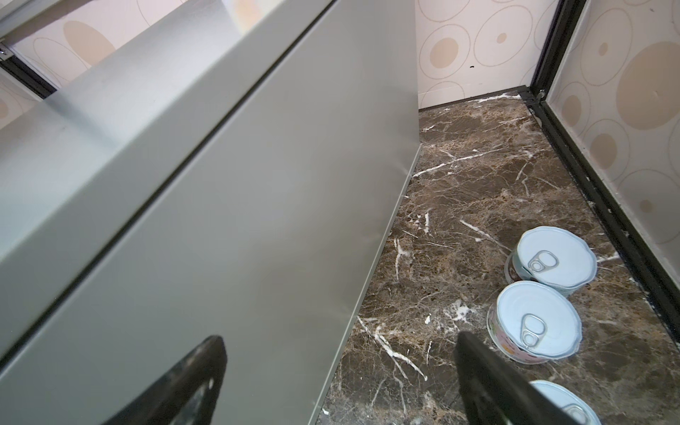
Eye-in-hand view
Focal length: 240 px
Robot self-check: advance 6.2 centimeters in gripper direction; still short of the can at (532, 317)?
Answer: yes
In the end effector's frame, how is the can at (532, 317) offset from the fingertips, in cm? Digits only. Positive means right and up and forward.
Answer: +21.3, -12.8, +11.9
